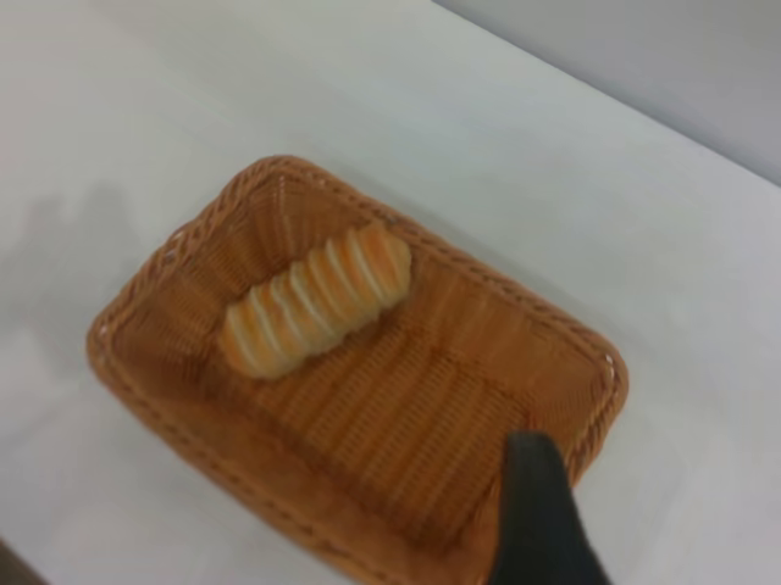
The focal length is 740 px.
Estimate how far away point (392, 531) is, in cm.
47.9
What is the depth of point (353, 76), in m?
0.673
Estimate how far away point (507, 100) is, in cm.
66.0
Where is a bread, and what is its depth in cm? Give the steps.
Pixel: (311, 304)
Edge pixels: (226, 360), (406, 245)
Size in pixels = sqrt((406 - 226)**2 + (360 - 245)**2) = 214 px
Actual size ~ 14.5 cm
Distance from the camera = focal length * actual size / size in pixels = 740 * 14.5 / 214 = 50.1 cm
